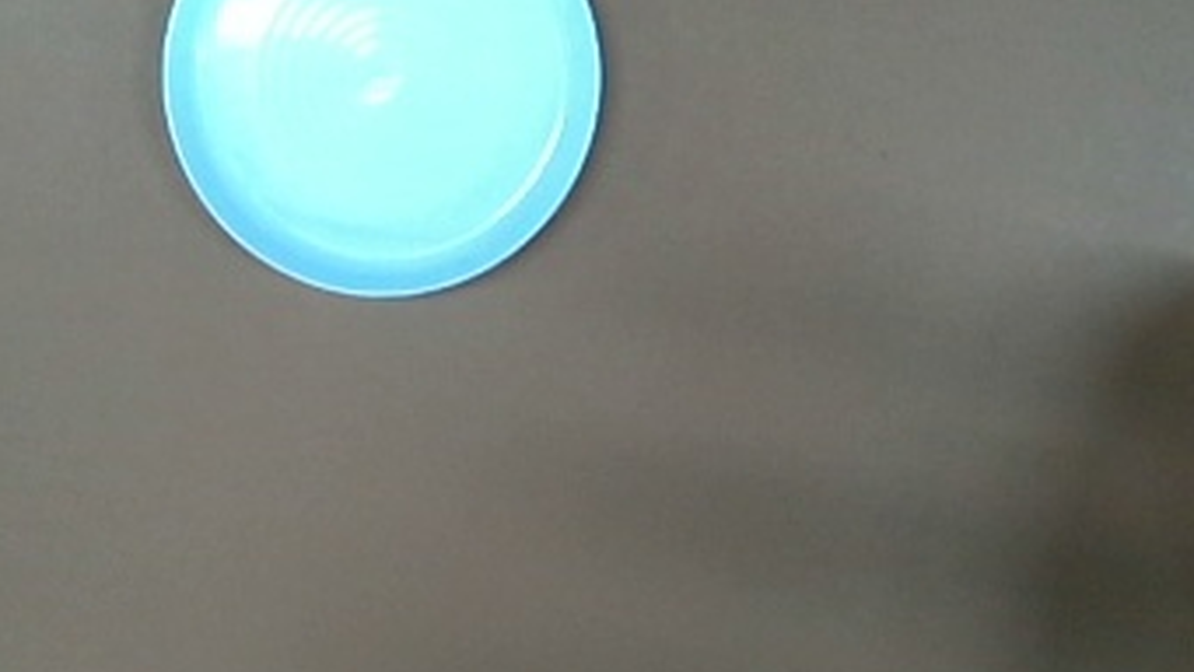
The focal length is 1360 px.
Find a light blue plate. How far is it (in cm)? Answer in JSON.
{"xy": [379, 36], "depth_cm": 58.4}
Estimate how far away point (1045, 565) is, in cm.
61.7
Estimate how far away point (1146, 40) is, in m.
0.59
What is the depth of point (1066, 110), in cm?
59.2
